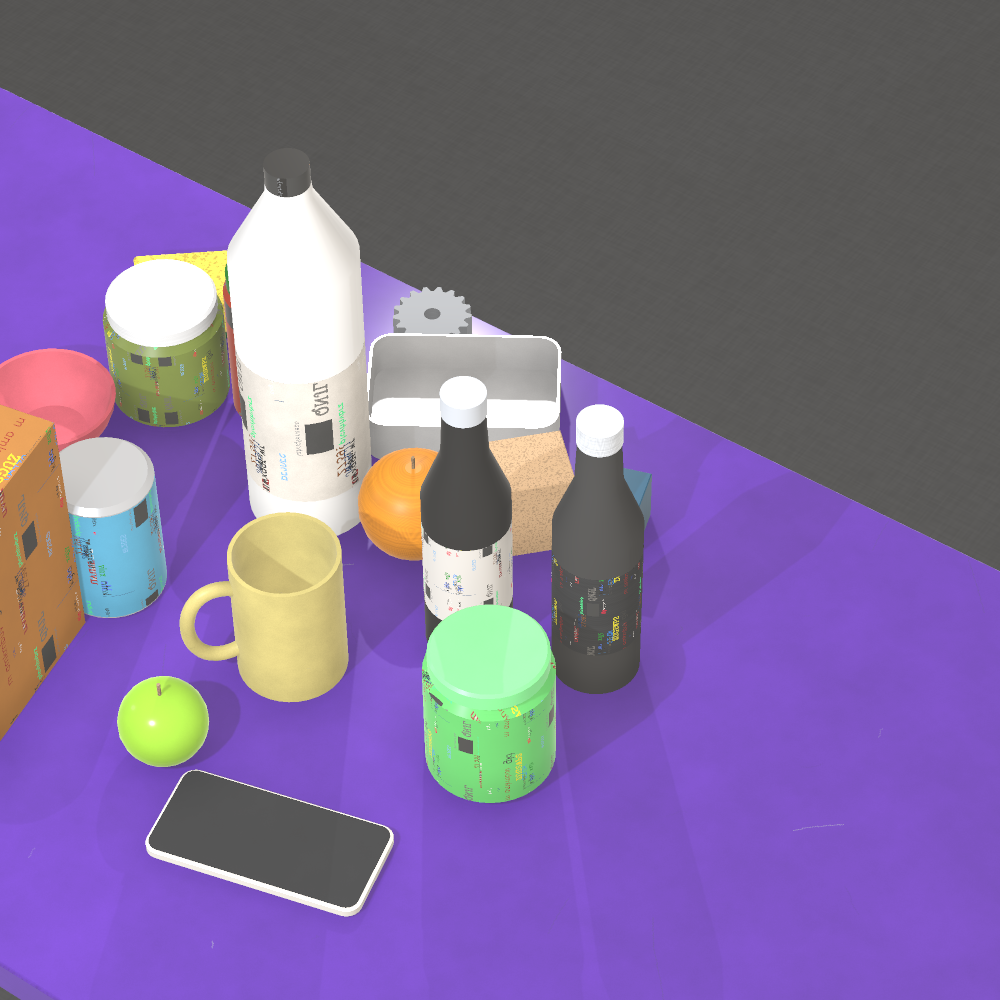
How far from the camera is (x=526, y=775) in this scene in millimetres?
2120

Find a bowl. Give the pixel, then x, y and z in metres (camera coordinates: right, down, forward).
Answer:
[60,391], at (-0.320, -0.079, 2.386)

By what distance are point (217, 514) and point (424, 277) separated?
43.55 inches

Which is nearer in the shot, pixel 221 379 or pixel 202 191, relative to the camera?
pixel 221 379

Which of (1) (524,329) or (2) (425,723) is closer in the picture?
(2) (425,723)

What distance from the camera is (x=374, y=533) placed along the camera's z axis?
2251mm

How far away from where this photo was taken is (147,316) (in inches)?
91.15

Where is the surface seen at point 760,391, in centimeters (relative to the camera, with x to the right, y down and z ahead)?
(26.0, -10.8, 326.9)

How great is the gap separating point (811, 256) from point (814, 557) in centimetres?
116.5

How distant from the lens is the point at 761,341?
3.318m

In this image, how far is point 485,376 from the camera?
240.3 centimetres

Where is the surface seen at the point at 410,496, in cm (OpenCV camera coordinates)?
(-6.1, -0.2, 223.2)

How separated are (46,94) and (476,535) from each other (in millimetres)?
1618

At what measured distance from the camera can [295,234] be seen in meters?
2.114

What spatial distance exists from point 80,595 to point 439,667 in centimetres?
29.3

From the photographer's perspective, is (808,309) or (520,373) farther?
(808,309)

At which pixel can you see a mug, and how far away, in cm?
(280, 608), 212.7 cm

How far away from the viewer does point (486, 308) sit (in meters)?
3.355

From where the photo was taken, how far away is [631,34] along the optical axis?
3.657 metres
